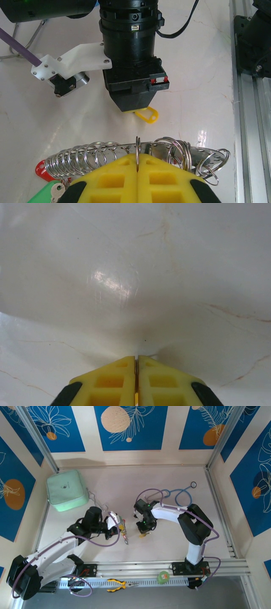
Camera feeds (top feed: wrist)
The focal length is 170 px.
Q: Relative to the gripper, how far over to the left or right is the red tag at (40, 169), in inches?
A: Maybe 4.8 in to the left.
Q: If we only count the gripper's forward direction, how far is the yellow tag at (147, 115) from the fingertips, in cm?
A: About 15.9 cm, forward only.
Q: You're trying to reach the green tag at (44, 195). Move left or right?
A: Left, as far as I can tell.
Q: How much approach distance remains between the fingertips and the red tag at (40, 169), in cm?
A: Around 7.9 cm to go.
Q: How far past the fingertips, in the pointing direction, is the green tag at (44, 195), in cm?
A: 5.6 cm forward.
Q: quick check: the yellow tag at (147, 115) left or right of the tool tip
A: Easy: right.
